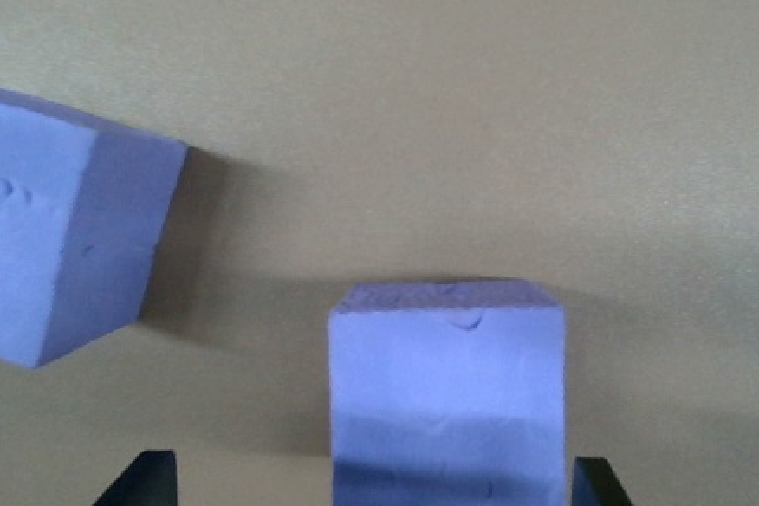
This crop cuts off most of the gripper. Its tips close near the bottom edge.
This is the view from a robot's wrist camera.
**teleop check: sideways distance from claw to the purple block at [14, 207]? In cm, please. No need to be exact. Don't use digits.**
nine centimetres left

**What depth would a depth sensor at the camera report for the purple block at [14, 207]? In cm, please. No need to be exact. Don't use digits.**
sixteen centimetres

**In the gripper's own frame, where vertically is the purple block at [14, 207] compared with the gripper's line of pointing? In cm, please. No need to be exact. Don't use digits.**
seven centimetres up

